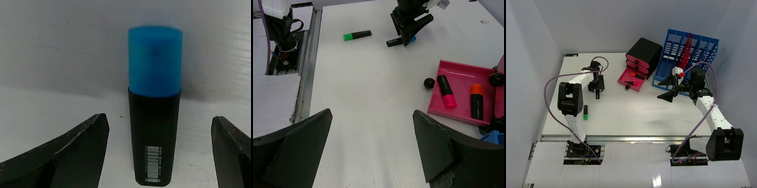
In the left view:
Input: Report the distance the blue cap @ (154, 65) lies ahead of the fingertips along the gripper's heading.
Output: 1.4 centimetres
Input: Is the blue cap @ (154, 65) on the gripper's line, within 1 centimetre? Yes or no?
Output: No
